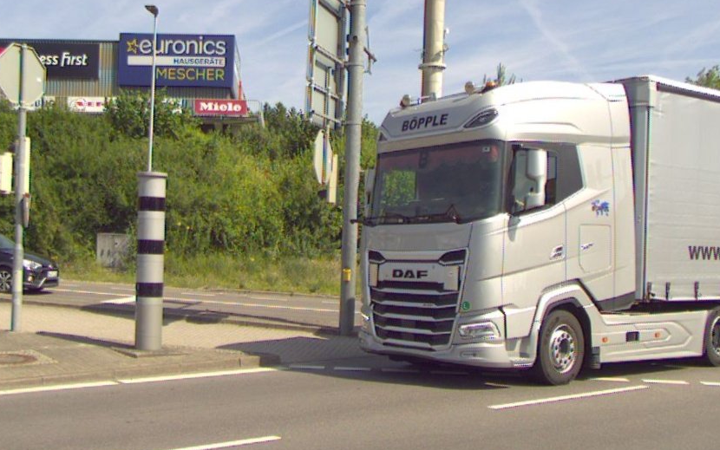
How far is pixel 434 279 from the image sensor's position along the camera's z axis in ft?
39.0

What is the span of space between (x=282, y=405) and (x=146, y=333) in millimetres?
3962

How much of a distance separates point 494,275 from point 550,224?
38.3 inches

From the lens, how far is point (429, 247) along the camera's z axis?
11.8 meters

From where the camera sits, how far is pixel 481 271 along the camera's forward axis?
36.6 feet

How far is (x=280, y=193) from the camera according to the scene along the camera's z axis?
32.0 m

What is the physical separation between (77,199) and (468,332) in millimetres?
20991

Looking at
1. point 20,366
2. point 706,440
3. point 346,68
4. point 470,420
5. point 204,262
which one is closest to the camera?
point 706,440

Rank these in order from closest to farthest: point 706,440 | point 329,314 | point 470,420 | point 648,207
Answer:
point 706,440 → point 470,420 → point 648,207 → point 329,314

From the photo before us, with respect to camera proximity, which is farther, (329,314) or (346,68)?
(329,314)

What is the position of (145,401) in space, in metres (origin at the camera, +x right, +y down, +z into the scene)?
(-2.27, 1.79, 8.76)

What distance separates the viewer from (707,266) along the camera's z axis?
1392cm

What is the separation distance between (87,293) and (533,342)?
11399 millimetres

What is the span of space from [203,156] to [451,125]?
22155 millimetres

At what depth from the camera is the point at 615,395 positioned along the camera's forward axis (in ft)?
33.2

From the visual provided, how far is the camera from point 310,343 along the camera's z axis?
548 inches

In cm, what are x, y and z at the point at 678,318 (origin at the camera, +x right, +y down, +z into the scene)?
(459, 134, 1349)

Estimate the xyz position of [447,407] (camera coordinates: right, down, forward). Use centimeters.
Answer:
(86, 180, 894)

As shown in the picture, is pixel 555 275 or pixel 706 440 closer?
pixel 706 440

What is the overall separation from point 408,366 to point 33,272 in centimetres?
1103

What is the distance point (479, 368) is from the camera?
39.3 ft

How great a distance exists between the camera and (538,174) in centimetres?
1203
